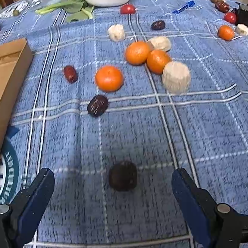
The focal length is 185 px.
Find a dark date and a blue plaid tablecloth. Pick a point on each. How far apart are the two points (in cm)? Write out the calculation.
Dark date: pixel (122, 176), depth ≈ 14.6 cm
Blue plaid tablecloth: pixel (235, 159), depth ≈ 15.6 cm
Offset across the image ≈ 11.6 cm
Depth offset = 15.6 − 14.6 = 1.0 cm
Total distance = √(offset across the image² + depth offset²) = √(11.6² + 1.0²) = 11.6 cm
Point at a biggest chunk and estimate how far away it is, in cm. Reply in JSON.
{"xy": [176, 77], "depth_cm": 19.4}
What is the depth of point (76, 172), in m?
0.167
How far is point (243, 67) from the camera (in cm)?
23.6
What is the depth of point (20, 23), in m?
0.415
